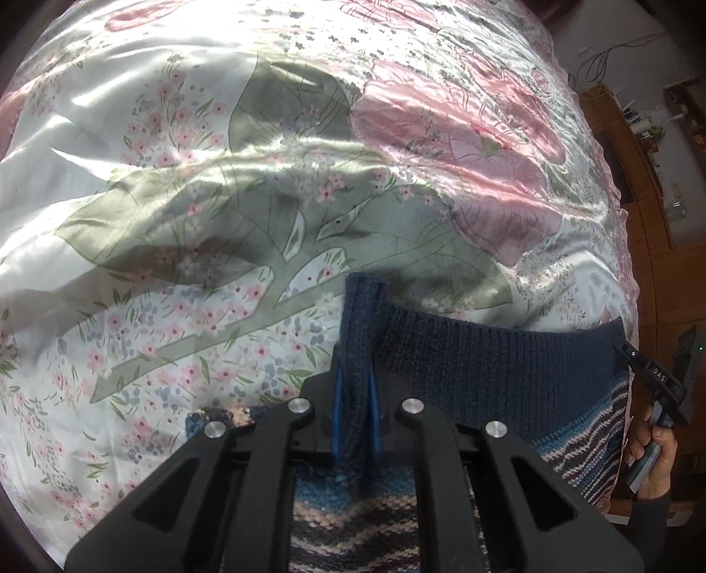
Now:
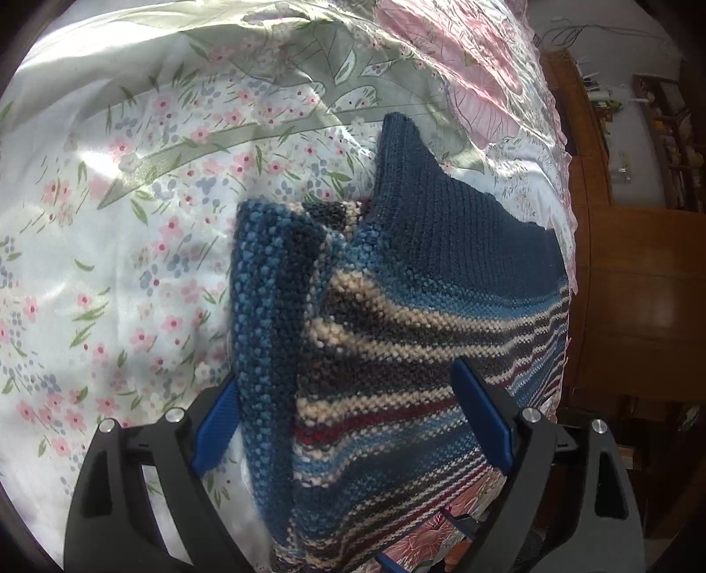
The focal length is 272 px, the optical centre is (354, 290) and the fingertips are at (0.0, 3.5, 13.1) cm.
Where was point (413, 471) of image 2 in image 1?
out of view
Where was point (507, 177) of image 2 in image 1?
[545, 292]
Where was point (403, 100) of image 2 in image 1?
[386, 251]
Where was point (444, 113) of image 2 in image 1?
[453, 244]
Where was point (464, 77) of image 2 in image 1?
[485, 176]
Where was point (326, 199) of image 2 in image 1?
[284, 397]
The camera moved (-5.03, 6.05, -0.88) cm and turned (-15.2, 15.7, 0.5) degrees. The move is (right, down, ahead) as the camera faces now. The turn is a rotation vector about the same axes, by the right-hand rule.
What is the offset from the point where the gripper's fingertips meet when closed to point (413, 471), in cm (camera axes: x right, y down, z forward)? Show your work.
In image 1: out of view, so can't triangulate
Estimated depth ~ 13.6 cm
Right of the camera ~ 3.6 cm
Down from the camera ~ 11.1 cm
Offset = (right, down, depth) - fingertips = (3.6, 11.1, 13.6) - (0.0, 3.5, 13.1) = (3.6, 7.6, 0.5) cm
Would closing now pinch that exact spot? no
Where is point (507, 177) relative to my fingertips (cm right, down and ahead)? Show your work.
In image 1: (545, 292)
Lens distortion: large, but it mostly cancels out here
Corrected for the turn = (545, 292) rotated by (15.2, -15.7, -0.5) degrees = (453, 221)
Shift in x = 453 - 507 = -54 px
Pixels from centre = 453 - 354 = 99 px
Depth = (focal length * move right - pixels from centre * move ahead) / shift = (272 * (-5.03) - 99 * (-0.88)) / (-54) = (-1368.16 - (-87.12)) / (-54) = -1281.04 / (-54) = 23.7 cm
Right of the camera ~ 16.2 cm
Down from the camera ~ -11.9 cm
Offset = (right, down, depth) - fingertips = (16.2, -11.9, 23.7) - (0.0, 3.5, 13.1) = (16.2, -15.4, 10.6) cm
Would closing now pinch that exact spot? no
